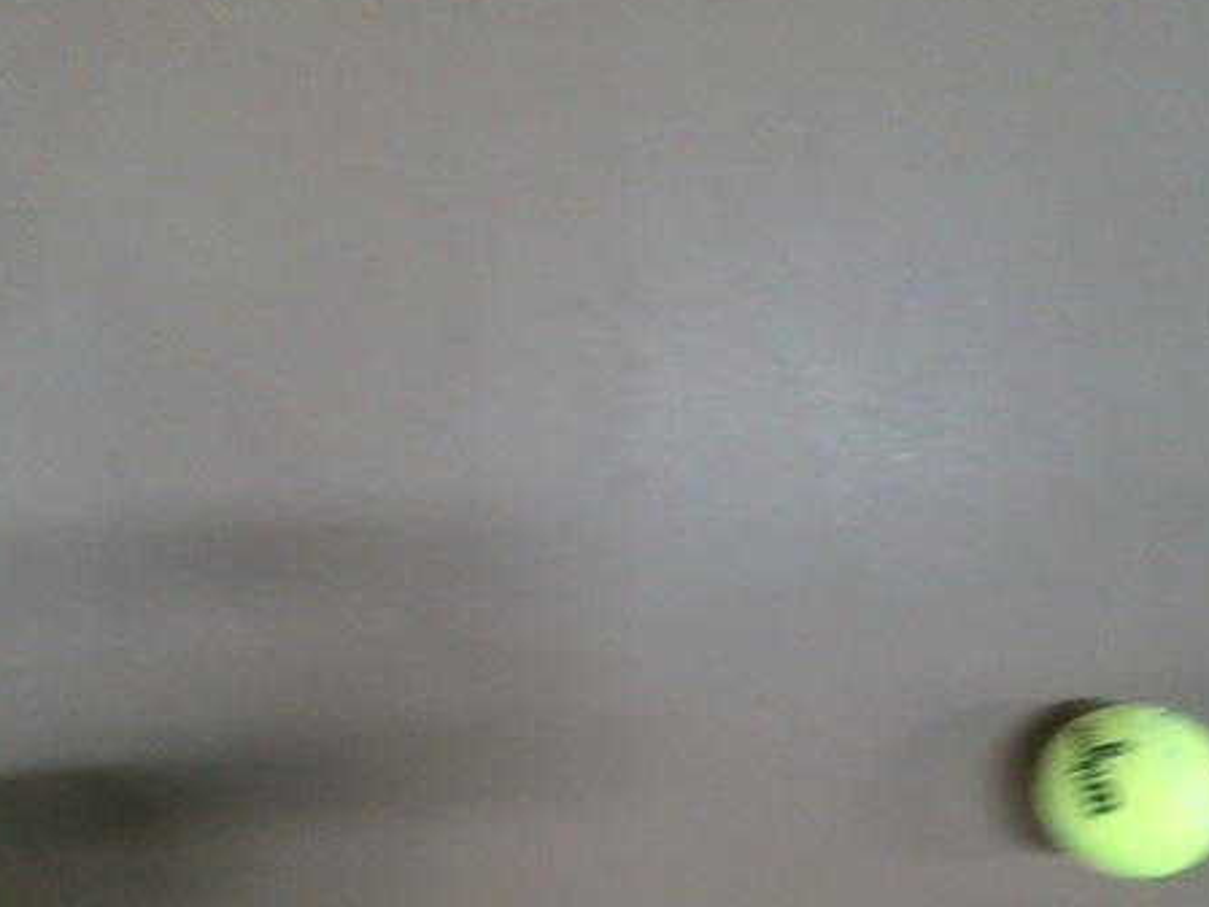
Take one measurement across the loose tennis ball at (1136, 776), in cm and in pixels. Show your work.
Real span ≈ 6.7 cm
Endpoints: (1136, 703), (1136, 878)
Apparent span = 878 - 703 = 175 px
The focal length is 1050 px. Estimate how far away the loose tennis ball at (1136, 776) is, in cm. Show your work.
Depth = focal length · real span / apparent span = 1050 · 6.7 / 175 = 40.2 cm
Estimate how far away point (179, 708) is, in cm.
40.5
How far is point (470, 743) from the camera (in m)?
0.418
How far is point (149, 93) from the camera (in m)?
0.380
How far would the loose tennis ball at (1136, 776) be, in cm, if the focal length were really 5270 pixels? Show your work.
Depth = focal length · real span / apparent span = 5270 · 6.7 / 175 = 201.8 cm
